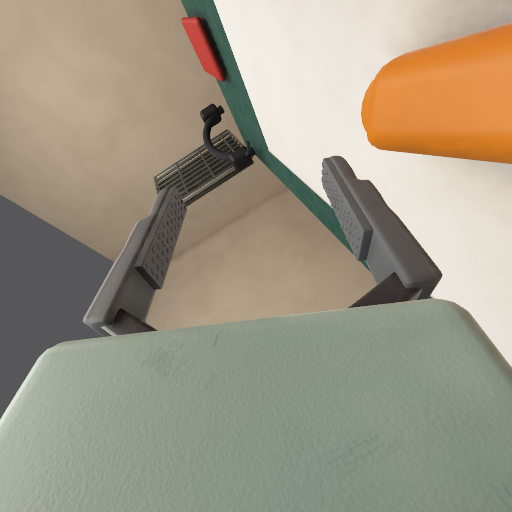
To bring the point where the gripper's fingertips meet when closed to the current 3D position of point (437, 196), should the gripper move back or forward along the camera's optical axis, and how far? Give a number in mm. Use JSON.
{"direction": "forward", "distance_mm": 70}

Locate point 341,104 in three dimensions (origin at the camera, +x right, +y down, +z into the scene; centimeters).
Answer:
(9.3, -16.4, 24.5)

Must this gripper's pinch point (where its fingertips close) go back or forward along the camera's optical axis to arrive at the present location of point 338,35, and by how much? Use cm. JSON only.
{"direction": "forward", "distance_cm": 6.9}

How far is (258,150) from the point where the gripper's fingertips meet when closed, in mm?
799

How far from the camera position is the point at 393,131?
116 mm

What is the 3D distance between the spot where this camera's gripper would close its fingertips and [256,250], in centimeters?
253.8

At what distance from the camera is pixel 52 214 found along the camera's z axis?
2.19 m

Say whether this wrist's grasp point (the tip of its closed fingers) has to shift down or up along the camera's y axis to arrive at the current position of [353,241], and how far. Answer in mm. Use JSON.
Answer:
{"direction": "down", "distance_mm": 34}

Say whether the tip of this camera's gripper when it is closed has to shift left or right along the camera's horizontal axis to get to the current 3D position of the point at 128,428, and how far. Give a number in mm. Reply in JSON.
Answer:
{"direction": "left", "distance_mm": 16}

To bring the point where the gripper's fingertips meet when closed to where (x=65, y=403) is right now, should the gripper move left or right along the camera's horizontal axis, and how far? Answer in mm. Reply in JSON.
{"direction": "left", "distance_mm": 30}

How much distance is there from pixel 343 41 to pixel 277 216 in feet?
8.74

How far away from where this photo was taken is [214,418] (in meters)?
0.03

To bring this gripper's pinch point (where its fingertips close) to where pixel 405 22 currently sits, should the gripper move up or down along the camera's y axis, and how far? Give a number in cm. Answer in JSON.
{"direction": "up", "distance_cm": 11.0}

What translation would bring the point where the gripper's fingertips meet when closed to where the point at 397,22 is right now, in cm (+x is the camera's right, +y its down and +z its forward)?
(9.7, -11.4, 2.0)

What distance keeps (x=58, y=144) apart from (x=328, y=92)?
2455 mm

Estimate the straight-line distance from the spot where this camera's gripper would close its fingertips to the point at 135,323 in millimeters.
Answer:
91

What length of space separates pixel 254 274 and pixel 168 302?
113.9 centimetres

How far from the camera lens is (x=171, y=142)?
2.16m

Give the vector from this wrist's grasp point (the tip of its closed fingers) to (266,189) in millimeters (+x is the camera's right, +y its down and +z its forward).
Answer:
(141, -829, 2822)

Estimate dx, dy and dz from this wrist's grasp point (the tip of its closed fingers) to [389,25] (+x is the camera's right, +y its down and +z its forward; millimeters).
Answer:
(95, -118, 26)
